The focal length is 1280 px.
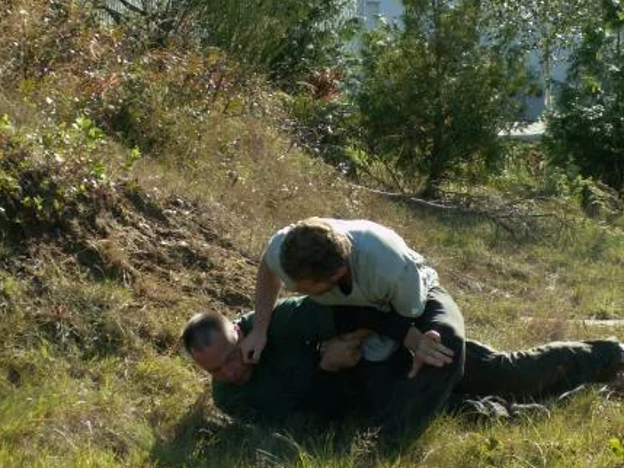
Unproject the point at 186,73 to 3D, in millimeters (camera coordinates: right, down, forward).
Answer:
(-1205, -1548, 12329)

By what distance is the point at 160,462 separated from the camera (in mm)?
5245

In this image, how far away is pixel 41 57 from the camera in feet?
34.9

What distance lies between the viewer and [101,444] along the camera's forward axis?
5479 millimetres

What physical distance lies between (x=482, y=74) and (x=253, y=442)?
391 inches

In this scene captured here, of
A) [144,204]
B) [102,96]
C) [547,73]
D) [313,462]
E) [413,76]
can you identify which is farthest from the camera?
[547,73]

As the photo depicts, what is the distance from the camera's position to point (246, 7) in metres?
14.7

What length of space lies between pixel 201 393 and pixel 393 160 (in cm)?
880

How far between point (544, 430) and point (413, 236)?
18.8 feet

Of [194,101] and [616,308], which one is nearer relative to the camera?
[616,308]

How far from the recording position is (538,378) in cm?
639

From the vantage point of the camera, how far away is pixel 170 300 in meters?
7.60

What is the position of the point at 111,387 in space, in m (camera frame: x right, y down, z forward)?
(-0.99, 0.76, 6.30)

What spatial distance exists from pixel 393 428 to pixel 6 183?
9.62 feet

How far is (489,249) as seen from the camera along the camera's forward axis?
465 inches

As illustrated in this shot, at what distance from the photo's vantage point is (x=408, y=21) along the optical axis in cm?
1520

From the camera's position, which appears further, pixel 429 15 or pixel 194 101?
pixel 429 15

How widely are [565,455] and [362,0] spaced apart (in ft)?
60.7

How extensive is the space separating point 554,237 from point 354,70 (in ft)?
13.0

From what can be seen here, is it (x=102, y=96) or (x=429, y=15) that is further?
(x=429, y=15)

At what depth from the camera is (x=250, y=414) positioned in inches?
232

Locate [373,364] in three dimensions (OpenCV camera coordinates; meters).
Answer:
(0.28, 0.60, 5.97)

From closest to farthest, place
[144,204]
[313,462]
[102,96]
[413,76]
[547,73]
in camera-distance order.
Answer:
[313,462]
[144,204]
[102,96]
[413,76]
[547,73]
